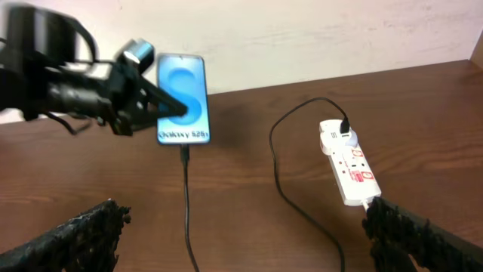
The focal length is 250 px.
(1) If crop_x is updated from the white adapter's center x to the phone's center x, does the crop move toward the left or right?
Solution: left
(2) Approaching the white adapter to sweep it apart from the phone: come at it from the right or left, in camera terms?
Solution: left
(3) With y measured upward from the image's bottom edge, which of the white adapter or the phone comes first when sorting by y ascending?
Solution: the white adapter
